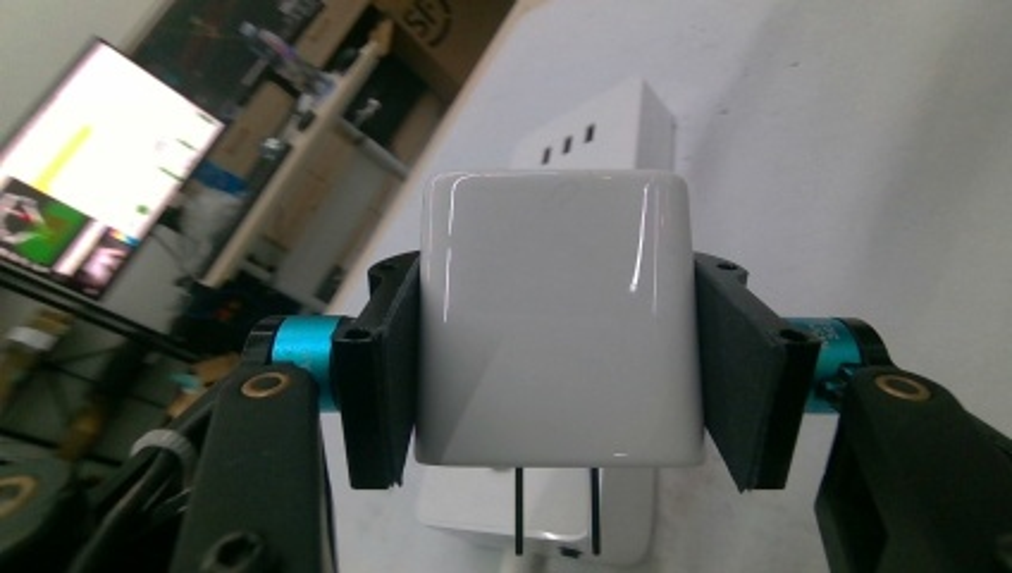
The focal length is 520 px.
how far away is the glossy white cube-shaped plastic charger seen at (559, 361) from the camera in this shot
Around 75 mm
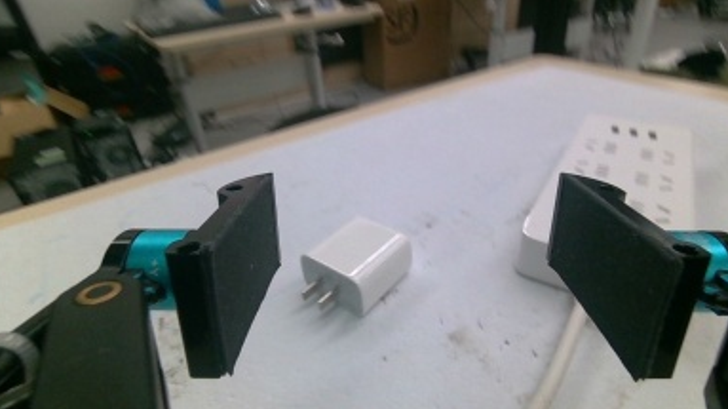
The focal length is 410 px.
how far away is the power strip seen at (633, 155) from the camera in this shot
Around 314 mm
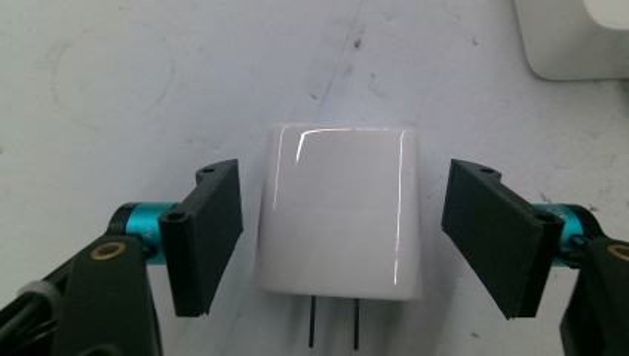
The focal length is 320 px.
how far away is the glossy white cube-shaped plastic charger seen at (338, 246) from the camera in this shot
Around 88 mm
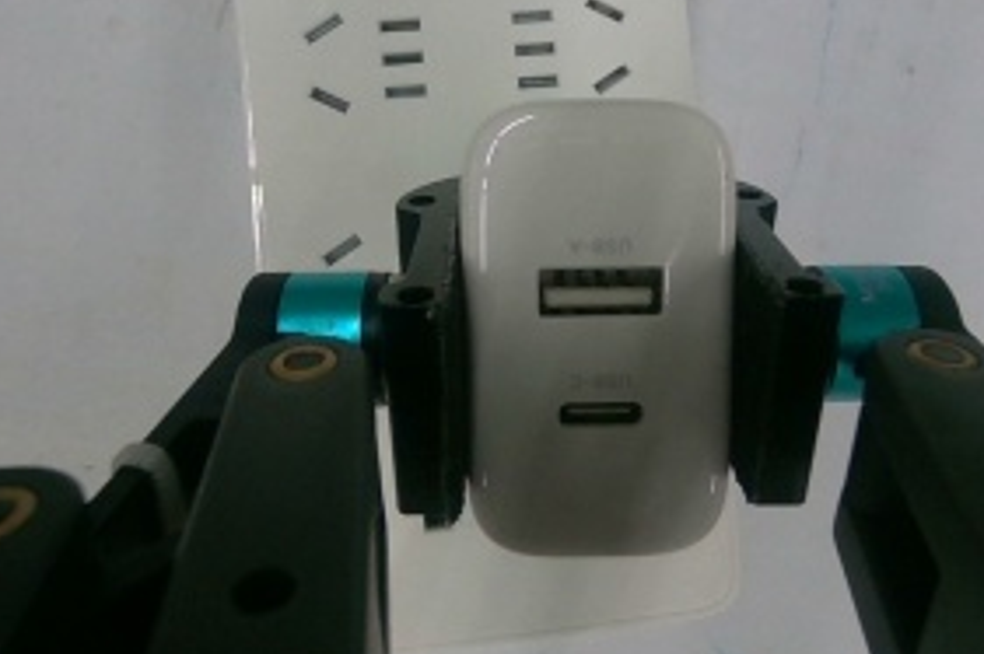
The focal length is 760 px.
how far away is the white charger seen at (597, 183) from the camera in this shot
Around 92 mm
